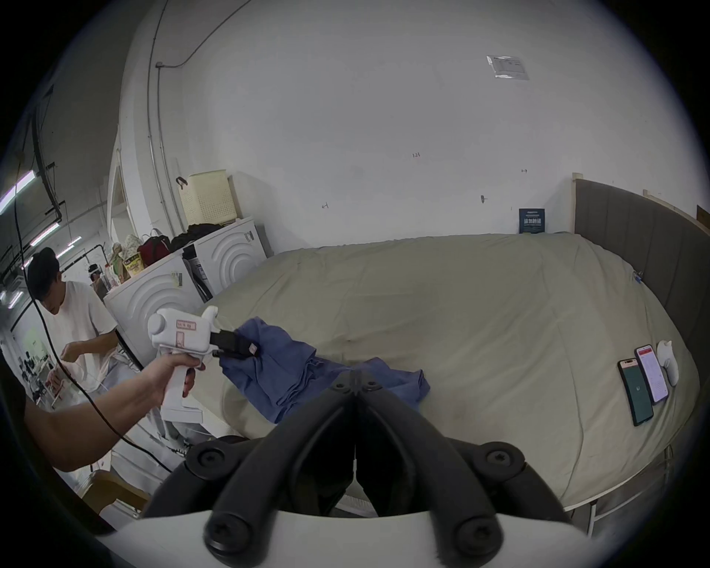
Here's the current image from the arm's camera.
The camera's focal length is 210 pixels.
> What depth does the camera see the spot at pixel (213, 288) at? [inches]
45.8
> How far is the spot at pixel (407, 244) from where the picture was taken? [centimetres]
104.1
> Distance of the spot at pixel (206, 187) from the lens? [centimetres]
126.0
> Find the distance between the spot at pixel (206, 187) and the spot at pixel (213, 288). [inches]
32.5
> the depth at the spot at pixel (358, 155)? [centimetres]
109.9
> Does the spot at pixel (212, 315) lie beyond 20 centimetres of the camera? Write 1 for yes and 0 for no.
1
